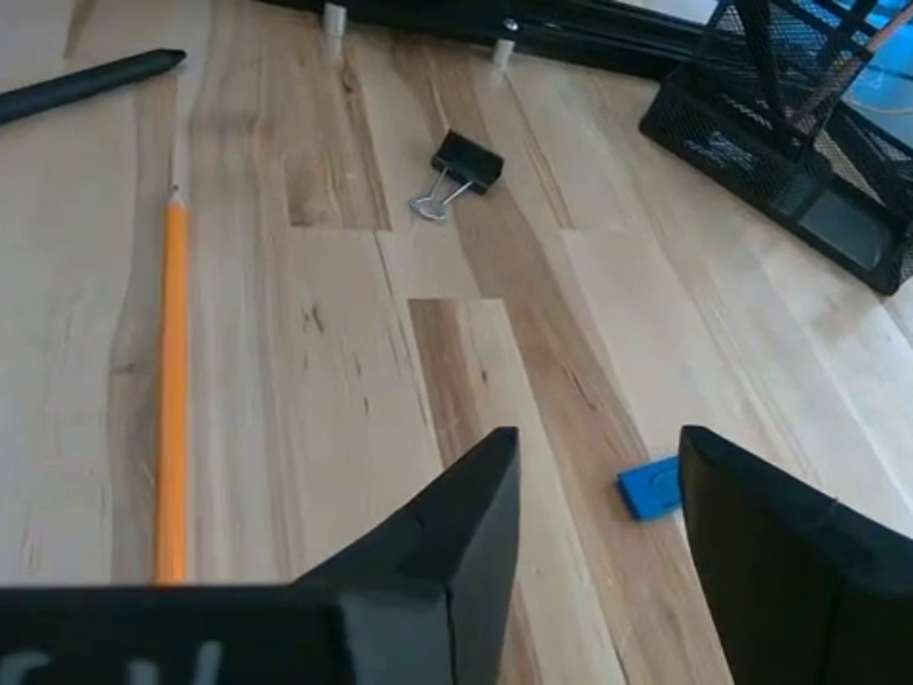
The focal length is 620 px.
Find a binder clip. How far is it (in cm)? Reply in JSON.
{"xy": [463, 170], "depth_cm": 31.2}
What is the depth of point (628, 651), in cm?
20.5
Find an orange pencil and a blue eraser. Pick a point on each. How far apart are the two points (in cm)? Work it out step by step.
Orange pencil: pixel (172, 381), depth ≈ 20.0 cm
Blue eraser: pixel (649, 488), depth ≈ 24.1 cm
Offset across the image ≈ 16.8 cm
Depth offset = 24.1 − 20.0 = 4.1 cm
Total distance = √(offset across the image² + depth offset²) = √(16.8² + 4.1²) = 17.3 cm
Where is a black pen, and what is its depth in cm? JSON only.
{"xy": [54, 94], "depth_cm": 24.8}
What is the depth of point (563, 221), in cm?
32.9
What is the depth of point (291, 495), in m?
0.20
